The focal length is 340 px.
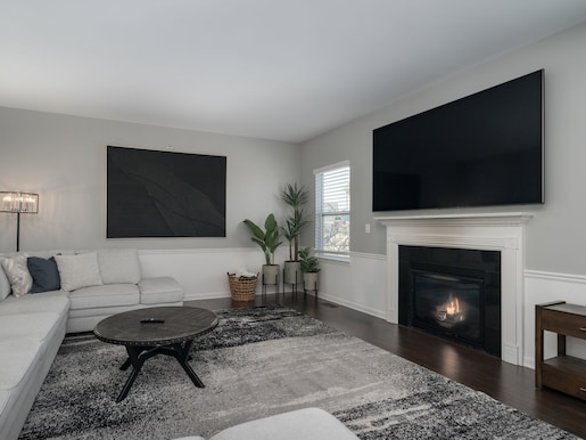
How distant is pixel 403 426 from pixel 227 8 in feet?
9.45

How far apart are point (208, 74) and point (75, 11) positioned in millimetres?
1260

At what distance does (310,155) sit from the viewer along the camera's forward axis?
5.97 meters

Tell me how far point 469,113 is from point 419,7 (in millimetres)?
1335

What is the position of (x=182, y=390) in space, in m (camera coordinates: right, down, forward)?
(-0.77, 1.18, 2.30)

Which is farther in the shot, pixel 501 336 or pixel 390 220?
pixel 390 220

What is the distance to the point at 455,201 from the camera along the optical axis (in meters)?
3.55

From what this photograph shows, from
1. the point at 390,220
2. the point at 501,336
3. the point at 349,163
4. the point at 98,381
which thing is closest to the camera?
the point at 98,381

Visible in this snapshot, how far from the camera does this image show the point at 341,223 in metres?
5.25

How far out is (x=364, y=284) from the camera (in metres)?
4.71

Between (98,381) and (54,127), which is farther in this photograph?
(54,127)

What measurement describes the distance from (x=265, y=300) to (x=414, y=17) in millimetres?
4043

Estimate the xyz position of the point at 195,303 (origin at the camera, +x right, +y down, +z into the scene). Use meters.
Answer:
(-1.46, 1.24, 4.94)

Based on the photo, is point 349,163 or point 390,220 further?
point 349,163

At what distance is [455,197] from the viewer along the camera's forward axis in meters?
3.56

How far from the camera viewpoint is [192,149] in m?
5.28

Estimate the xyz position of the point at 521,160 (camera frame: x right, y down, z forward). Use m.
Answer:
(1.88, -0.49, 3.01)

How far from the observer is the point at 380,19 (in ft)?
8.50

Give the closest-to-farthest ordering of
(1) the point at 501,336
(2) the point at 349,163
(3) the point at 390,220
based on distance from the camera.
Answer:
(1) the point at 501,336 → (3) the point at 390,220 → (2) the point at 349,163

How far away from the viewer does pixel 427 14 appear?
8.35ft

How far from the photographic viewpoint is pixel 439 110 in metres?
3.72

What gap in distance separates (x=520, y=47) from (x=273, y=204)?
3.84 metres

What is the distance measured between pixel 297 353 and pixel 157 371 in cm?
119
